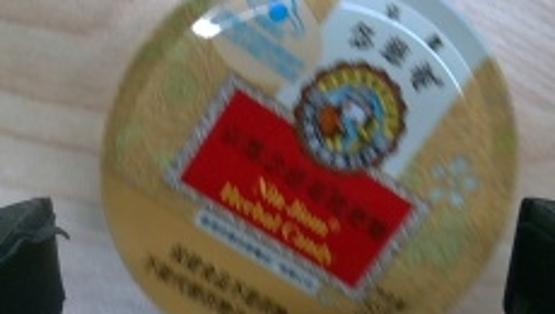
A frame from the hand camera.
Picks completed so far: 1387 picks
Q: Where along the depth axis is the round gold tin near 310,158, counting from the camera? Round it.
A: Maybe 9 cm.
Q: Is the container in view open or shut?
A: It is shut, with its lid on.
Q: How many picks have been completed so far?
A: 1387 picks
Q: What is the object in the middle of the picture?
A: A round gold tin of herbal candy
Q: Measure how far the surface at 435,189 and the round gold tin near 310,158 are from each other. Round it.
A: Roughly 2 cm in a straight line.
Q: Estimate depth: the surface at 435,189. Round it.
A: About 9 cm.
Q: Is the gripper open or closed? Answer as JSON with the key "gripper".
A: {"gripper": "open"}
